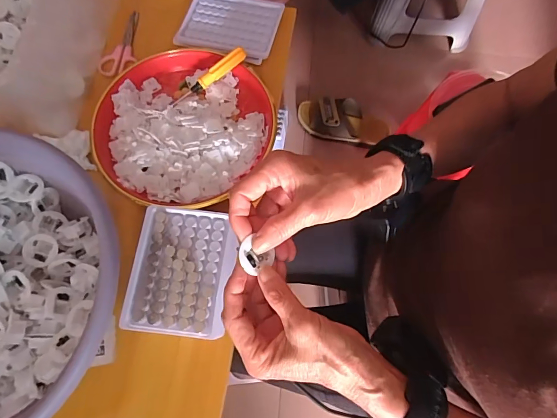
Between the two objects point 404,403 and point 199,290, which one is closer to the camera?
point 404,403

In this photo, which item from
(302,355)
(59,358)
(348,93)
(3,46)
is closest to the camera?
(302,355)

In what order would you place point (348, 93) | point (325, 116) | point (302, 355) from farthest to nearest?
point (348, 93), point (325, 116), point (302, 355)

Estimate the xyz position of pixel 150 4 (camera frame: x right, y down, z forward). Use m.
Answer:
(-0.195, -0.310, 0.556)

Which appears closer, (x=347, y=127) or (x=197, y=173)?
(x=197, y=173)

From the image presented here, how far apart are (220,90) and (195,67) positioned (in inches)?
2.07

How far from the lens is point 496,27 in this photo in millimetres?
1681

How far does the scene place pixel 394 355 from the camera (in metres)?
0.315

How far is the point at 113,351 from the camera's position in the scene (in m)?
0.390

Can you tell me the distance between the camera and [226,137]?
444mm

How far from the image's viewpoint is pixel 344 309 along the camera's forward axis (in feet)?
1.840

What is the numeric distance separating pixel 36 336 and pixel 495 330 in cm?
37.8

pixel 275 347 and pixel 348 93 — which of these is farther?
pixel 348 93

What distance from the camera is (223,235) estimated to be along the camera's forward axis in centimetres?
39.7

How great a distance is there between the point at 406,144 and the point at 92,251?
0.330m

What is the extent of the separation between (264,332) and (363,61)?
106.1 centimetres

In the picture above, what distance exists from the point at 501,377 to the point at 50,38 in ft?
1.960

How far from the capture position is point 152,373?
1.279 ft

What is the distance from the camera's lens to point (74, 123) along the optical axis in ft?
1.524

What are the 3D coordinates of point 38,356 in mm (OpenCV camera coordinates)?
(-222, 136, 338)

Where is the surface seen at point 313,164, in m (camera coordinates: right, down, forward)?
(0.027, -0.035, 0.285)

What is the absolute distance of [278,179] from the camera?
11.19 inches

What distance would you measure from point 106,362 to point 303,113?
31.22 inches
